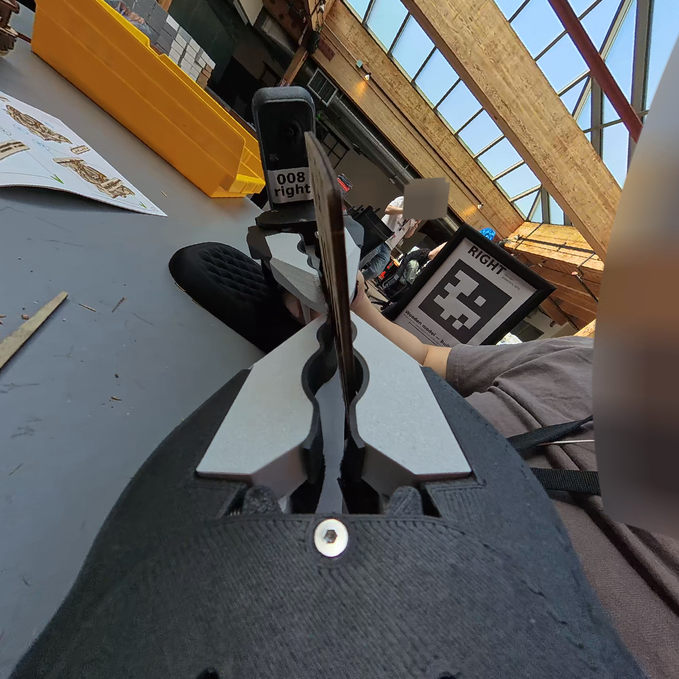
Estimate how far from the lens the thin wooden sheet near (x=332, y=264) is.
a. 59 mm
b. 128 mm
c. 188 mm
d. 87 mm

d. 87 mm

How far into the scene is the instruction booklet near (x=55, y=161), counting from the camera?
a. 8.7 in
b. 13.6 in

a. 8.7 in

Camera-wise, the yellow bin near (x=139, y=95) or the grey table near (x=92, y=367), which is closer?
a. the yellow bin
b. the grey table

b. the grey table

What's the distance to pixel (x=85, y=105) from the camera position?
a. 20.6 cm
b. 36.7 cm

b. 36.7 cm

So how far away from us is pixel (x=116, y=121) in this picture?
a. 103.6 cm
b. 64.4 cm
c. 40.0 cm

c. 40.0 cm

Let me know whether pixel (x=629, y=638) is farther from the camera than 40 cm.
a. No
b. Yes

a. No

